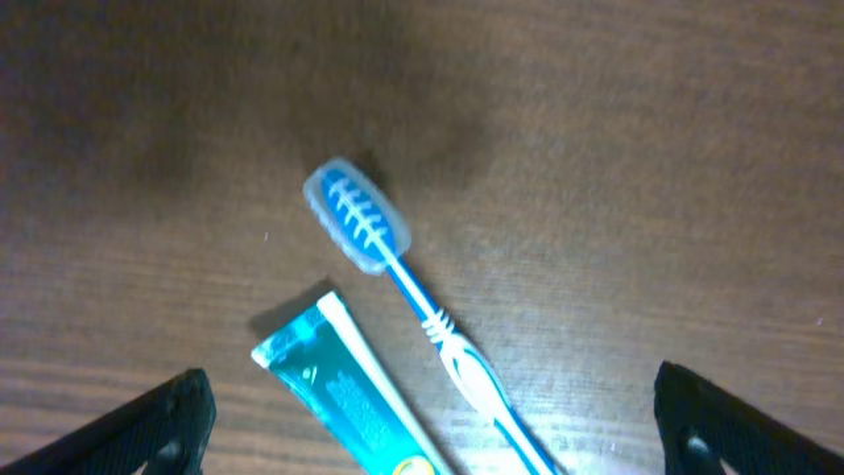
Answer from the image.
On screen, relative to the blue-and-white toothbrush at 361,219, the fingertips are lower.
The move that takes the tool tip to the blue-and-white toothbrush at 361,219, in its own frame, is 1.7 centimeters to the left, 2.2 centimeters up and 4.7 centimeters forward.
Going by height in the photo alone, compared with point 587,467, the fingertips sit higher.
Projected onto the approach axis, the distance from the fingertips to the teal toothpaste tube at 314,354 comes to 4.4 centimeters.
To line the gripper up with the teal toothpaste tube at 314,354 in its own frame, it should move 3.6 centimeters to the left and 2.6 centimeters down.
